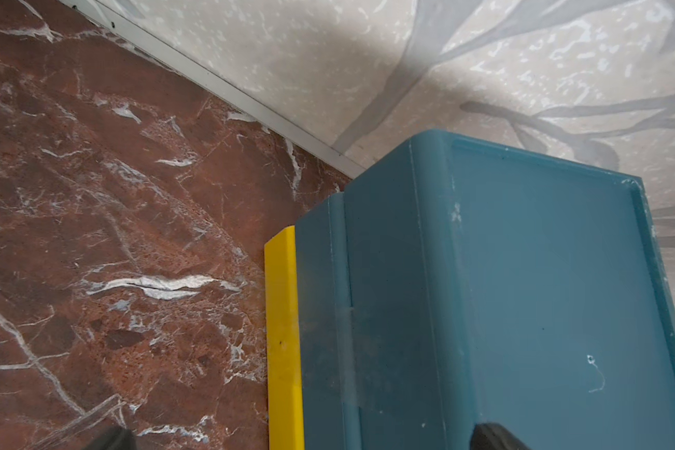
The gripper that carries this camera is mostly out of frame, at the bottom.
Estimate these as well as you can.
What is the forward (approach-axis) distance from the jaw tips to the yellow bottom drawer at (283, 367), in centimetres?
14.1 centimetres more.
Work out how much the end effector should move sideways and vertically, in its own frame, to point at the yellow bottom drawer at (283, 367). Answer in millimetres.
It's 14 millimetres to the left and 115 millimetres down in the gripper's frame.
